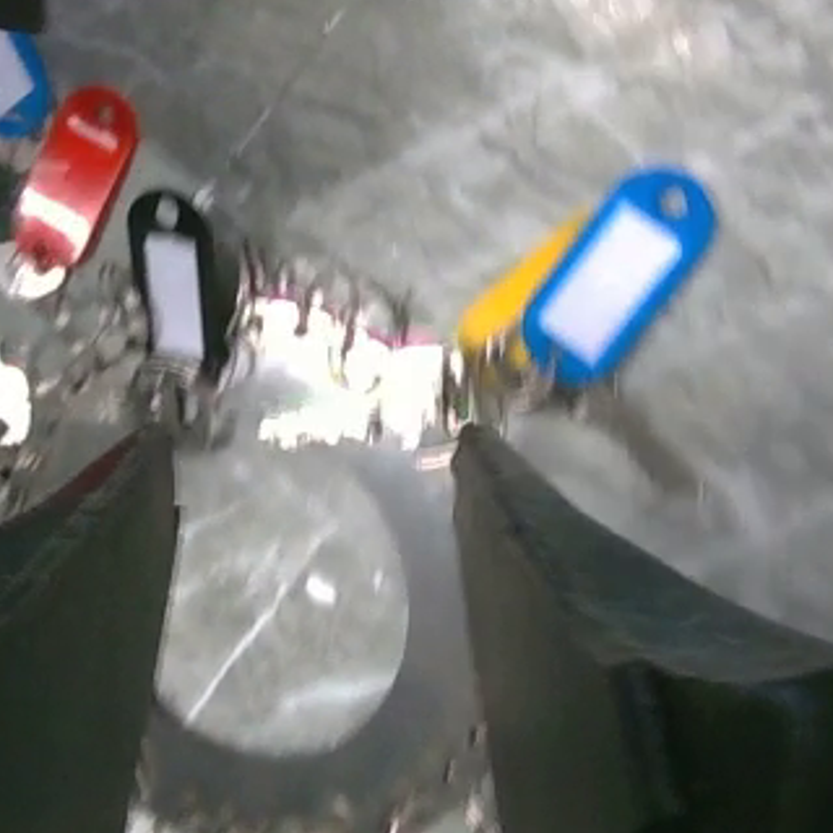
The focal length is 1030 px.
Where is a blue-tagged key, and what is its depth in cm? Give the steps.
Position in the image: (644, 240)
Edge pixels: (546, 367), (691, 180)
Size in the image = sqrt((691 - 546)^2 + (367 - 180)^2) = 237 px
Physical size ≈ 4.8 cm
Distance = focal length * physical size / size in the image = 1030 * 4.8 / 237 = 20.9 cm
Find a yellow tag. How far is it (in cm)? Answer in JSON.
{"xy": [493, 318], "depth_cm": 22.4}
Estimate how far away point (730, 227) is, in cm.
20.6
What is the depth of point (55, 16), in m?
0.259
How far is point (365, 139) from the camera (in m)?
0.232
